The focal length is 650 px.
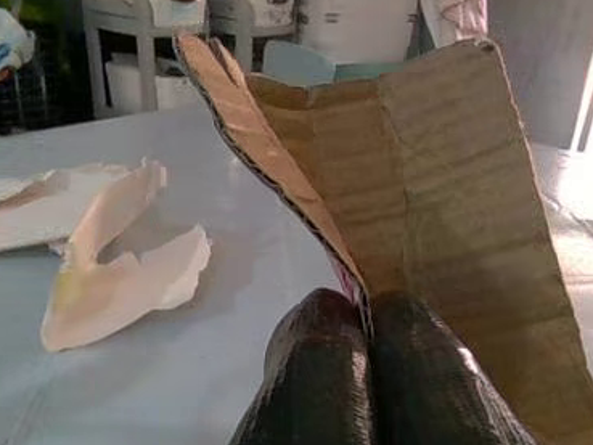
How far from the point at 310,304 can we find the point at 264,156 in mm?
34

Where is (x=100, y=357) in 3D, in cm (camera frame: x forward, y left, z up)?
(28.2, 8.7, -6.0)

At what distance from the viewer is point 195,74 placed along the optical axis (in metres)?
0.112

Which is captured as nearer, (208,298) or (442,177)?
(442,177)

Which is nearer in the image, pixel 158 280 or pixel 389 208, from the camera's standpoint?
pixel 389 208

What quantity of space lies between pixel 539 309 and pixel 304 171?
58 millimetres

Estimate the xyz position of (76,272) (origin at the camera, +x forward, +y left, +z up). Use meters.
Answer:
(0.293, 0.100, -0.023)

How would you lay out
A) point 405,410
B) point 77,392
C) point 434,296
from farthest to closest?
1. point 77,392
2. point 434,296
3. point 405,410

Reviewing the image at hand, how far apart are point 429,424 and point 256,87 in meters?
0.089

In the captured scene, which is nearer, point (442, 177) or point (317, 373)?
point (317, 373)

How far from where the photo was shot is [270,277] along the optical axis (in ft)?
1.202

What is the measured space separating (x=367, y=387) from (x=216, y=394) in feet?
0.671

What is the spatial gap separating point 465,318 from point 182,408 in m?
0.152

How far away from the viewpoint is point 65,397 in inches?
10.03

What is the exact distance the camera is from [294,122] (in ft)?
0.465

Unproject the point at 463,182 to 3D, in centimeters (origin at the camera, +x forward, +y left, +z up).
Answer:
(14.0, -3.6, 0.8)

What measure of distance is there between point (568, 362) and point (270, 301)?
0.717 ft

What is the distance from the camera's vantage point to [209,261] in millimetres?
378

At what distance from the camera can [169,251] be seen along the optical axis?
351 millimetres

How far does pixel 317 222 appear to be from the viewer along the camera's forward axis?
119mm

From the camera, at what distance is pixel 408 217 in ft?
0.459

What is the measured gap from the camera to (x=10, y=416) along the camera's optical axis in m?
0.243

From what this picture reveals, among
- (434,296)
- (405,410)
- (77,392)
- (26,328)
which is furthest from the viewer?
(26,328)
